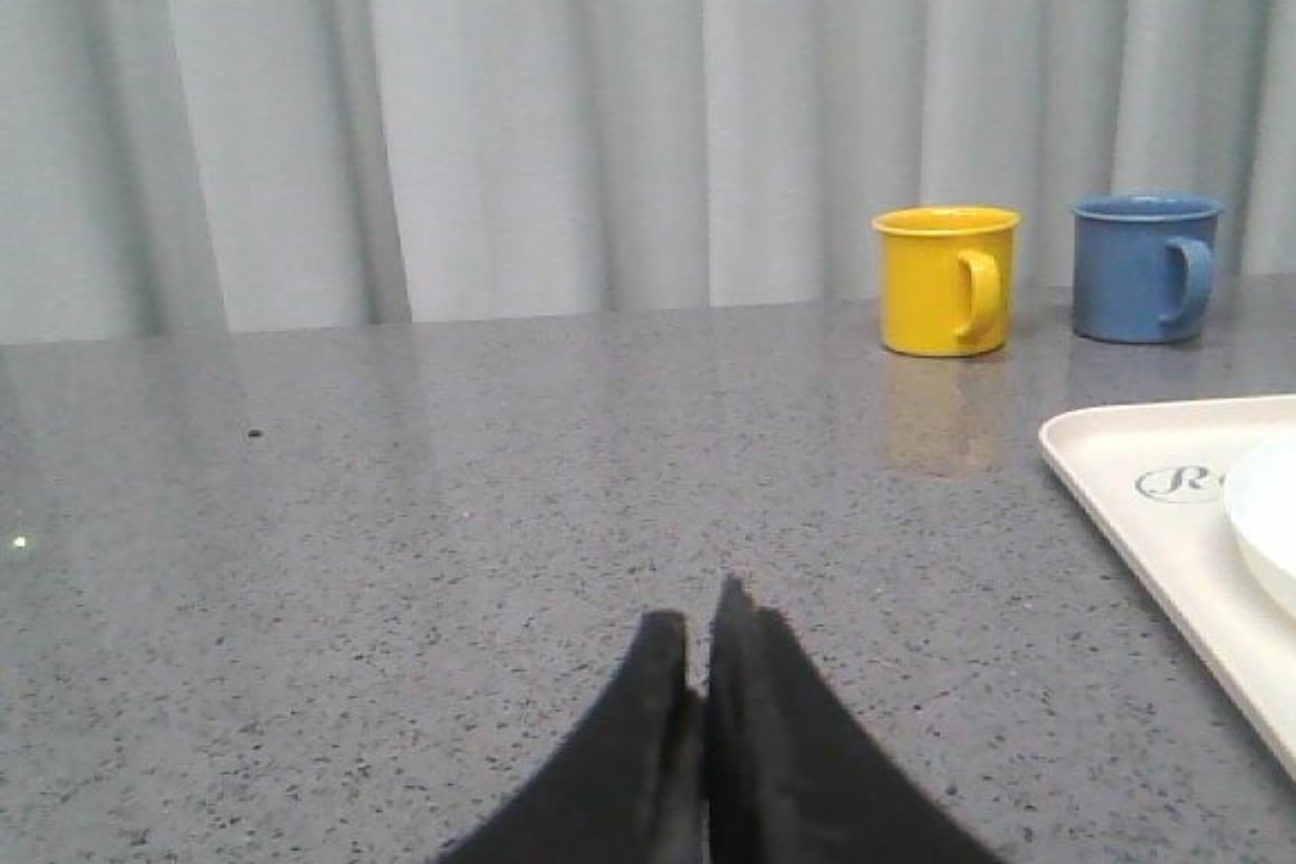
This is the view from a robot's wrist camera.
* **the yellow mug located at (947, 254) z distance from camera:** 55.9 cm
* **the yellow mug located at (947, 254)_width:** 6.5 cm
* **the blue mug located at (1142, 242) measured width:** 7.0 cm
